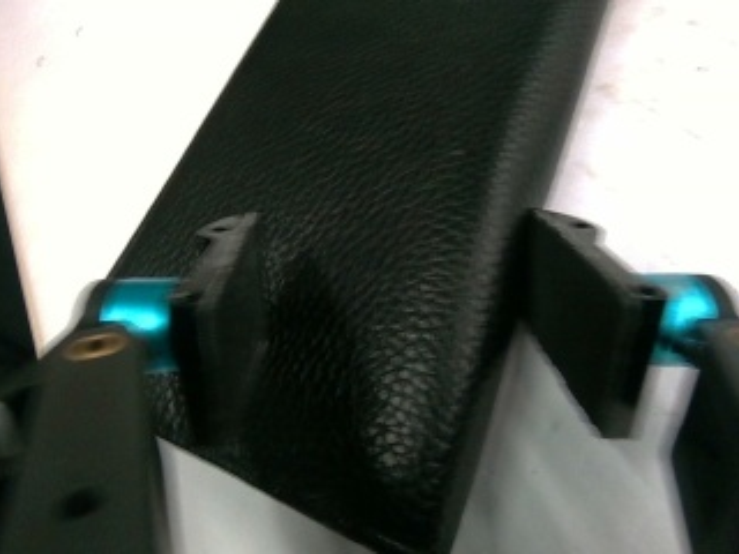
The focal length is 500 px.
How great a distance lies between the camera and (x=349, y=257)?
9.6cm

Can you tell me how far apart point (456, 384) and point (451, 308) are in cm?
1.3

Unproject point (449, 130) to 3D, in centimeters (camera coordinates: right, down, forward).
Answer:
(1.6, -3.0, 10.2)

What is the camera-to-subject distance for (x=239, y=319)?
0.265 feet

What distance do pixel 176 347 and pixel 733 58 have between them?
14.0 centimetres

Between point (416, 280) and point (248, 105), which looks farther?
point (248, 105)

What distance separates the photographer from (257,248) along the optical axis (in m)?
0.10

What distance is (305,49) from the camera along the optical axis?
129 mm

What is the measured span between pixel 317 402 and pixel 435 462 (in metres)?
0.02

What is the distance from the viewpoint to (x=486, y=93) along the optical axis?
104mm

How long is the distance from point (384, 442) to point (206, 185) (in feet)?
0.23

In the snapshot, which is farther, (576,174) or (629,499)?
(576,174)

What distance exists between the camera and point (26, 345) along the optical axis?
10.33 inches

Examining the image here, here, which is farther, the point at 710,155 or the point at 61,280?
the point at 61,280

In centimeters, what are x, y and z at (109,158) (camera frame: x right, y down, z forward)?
(-8.9, -4.1, 16.8)

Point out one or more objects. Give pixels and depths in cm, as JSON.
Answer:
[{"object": "black case", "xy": [386, 231], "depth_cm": 9.6}]

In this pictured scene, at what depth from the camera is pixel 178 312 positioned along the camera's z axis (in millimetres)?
69

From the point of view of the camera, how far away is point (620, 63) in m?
0.13
